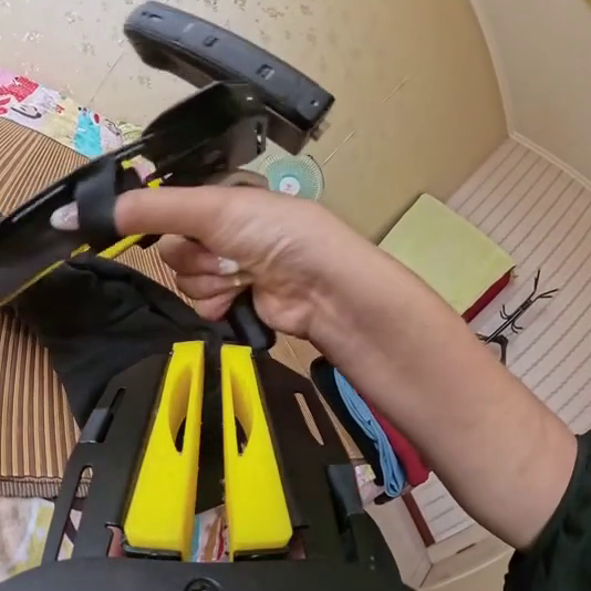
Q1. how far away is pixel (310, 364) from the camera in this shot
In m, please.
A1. I'd say 0.95 meters.

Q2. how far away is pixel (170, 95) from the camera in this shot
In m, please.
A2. I'd say 1.74 meters.

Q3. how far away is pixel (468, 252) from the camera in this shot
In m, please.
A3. I'd say 2.83 meters.

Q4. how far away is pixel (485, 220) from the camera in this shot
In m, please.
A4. I'd say 3.22 meters.

